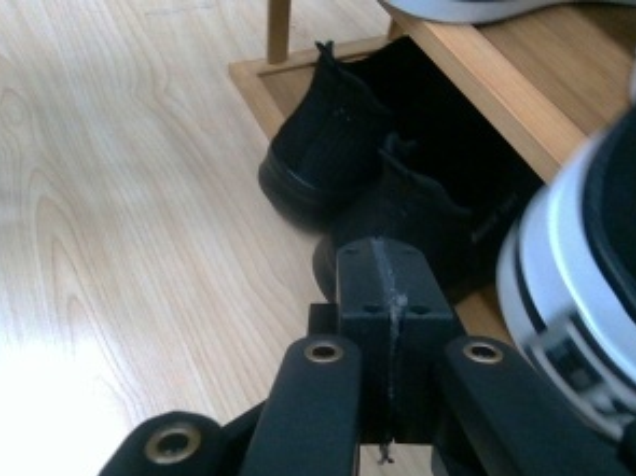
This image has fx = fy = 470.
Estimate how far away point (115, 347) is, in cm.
28.9
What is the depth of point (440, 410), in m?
0.079
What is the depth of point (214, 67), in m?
0.443
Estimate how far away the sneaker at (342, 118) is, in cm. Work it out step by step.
Actual size ≈ 14.1 cm
Edges: (278, 208), (398, 40)
Apparent size = sqrt((398 - 278)^2 + (208 - 40)^2) = 206 px
Depth = focal length * actual size / apparent size = 470 * 14.1 / 206 = 32.2 cm
